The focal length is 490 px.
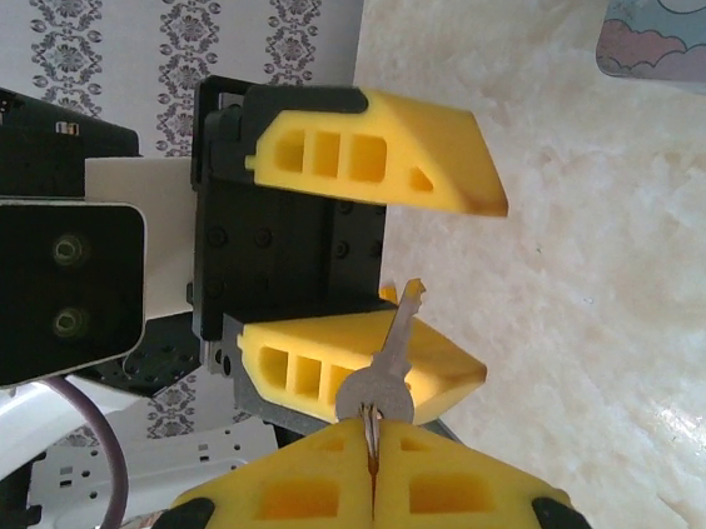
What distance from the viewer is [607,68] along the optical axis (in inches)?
9.10

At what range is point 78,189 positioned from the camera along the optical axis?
0.129 meters

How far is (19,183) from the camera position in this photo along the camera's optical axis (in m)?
0.116

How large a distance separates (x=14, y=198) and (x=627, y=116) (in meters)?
0.321

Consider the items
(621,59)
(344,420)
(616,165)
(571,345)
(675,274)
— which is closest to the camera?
(344,420)

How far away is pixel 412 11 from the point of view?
0.525 meters

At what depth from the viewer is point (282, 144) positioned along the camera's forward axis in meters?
0.126

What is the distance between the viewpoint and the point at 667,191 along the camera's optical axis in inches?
10.94

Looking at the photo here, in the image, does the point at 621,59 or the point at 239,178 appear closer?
the point at 239,178

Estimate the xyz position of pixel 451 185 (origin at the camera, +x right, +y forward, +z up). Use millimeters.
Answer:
(20, 102, 16)

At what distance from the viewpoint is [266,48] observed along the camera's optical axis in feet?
2.175

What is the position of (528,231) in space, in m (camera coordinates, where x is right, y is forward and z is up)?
(0.136, 0.376, 0.025)

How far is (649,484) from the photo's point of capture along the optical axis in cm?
28.8

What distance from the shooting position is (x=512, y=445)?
1.277 feet

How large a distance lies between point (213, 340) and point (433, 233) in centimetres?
35.9

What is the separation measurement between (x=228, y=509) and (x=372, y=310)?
110mm

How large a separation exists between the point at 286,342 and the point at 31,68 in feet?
2.009

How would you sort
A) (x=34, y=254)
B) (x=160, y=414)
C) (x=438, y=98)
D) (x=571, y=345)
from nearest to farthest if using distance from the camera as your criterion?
(x=34, y=254) → (x=571, y=345) → (x=438, y=98) → (x=160, y=414)

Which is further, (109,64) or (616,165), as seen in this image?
(109,64)

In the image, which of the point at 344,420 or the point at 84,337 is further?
the point at 84,337

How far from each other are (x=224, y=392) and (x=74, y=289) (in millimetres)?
733

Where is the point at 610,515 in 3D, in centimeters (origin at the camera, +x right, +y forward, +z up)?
(16.6, 31.1, -16.2)

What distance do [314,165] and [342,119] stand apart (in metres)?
0.013
